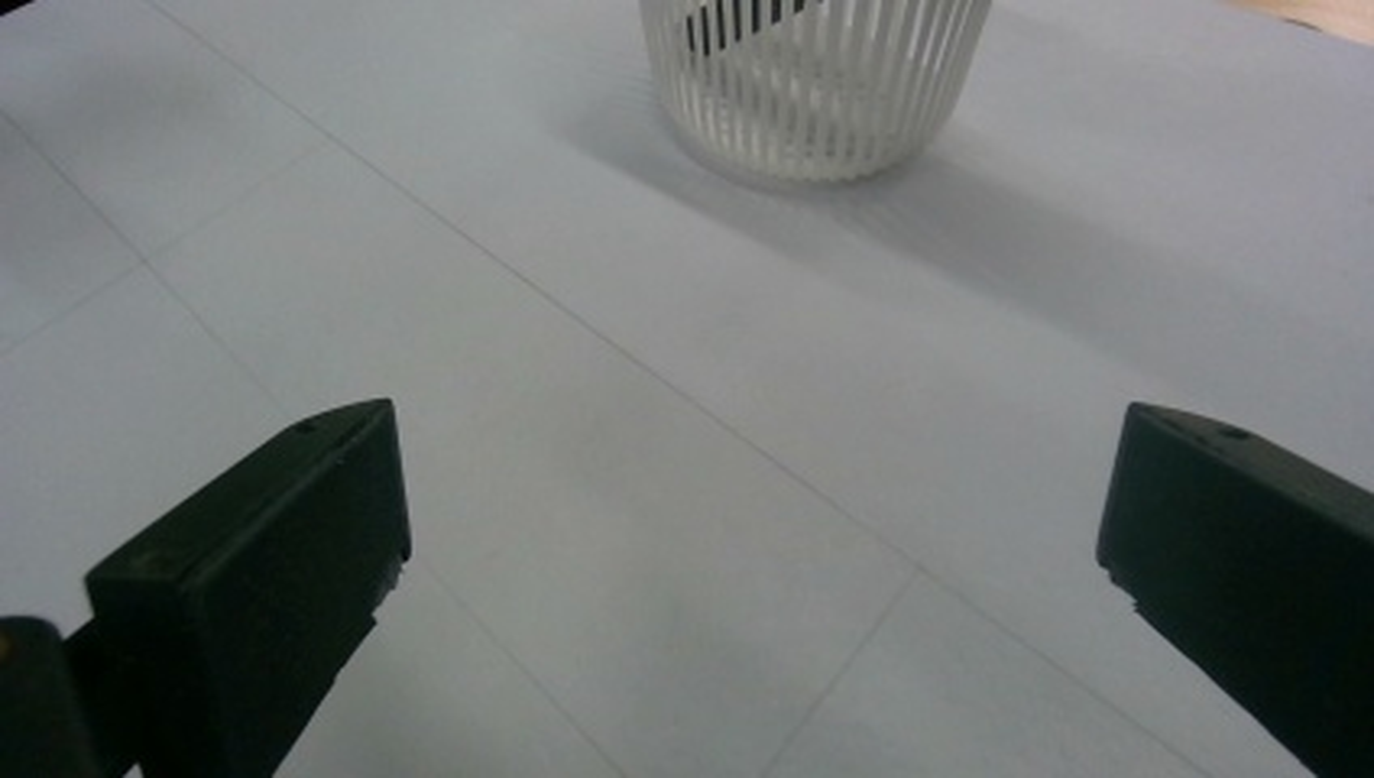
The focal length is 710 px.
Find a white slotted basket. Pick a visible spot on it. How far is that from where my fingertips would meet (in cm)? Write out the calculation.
Where the fingertips would meet: at (741, 429), depth ~ 11.2 cm
White slotted basket: at (808, 85), depth ~ 23.1 cm
Forward = object depth - fingertip depth = 23.1 - 11.2 = 11.9 cm
Right of the fingertips ~ 3.2 cm
Down from the fingertips ~ -10.6 cm
Straight-line distance = sqrt(forward**2 + right**2 + down**2) = sqrt(11.9**2 + 3.2**2 + (-10.6)**2) = 16.3 cm
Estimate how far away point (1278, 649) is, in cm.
6.9
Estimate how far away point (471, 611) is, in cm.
20.1
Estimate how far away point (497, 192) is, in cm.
28.9
